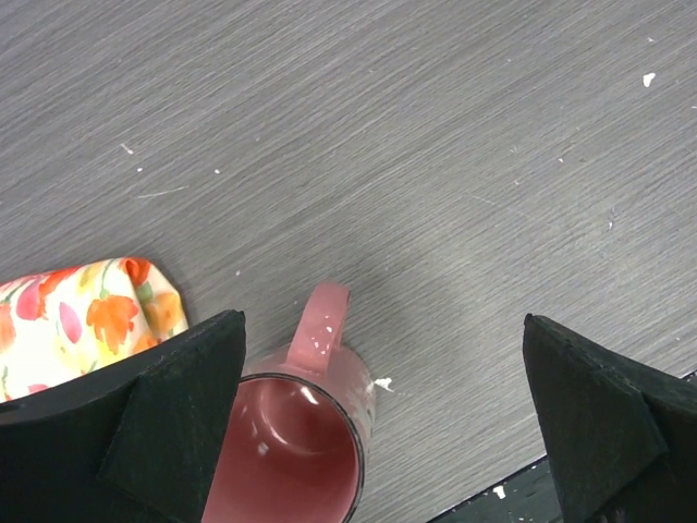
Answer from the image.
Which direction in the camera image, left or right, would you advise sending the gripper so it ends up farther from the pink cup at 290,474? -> Right.
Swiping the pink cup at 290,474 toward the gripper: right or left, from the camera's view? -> Right.
